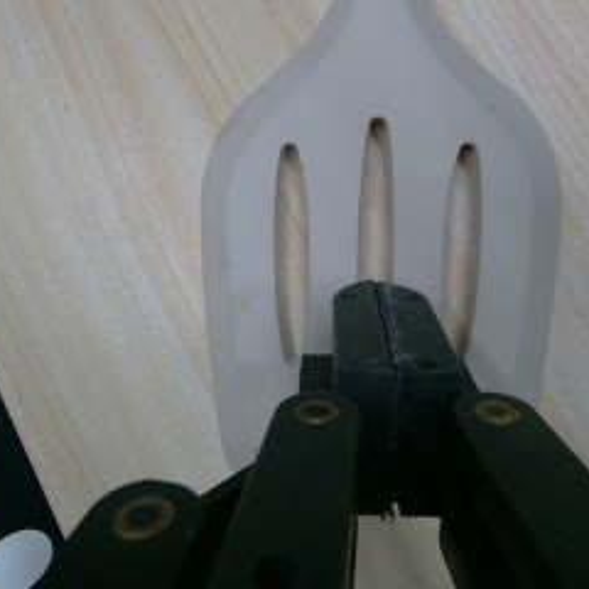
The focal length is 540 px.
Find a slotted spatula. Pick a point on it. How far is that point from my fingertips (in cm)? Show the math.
Where the fingertips would meet: pixel (370, 325), depth ≈ 11.2 cm
Slotted spatula: pixel (381, 79), depth ≈ 12.1 cm
Forward = object depth − fingertip depth = 12.1 − 11.2 = 0.9 cm
Right of the fingertips ≈ 0.3 cm
Down from the fingertips ≈ -5.5 cm
Straight-line distance = √(forward² + right² + down²) = √(0.9² + 0.3² + (-5.5)²) = 5.6 cm
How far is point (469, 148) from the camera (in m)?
0.117
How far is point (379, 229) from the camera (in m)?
0.117
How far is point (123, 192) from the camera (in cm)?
12.3
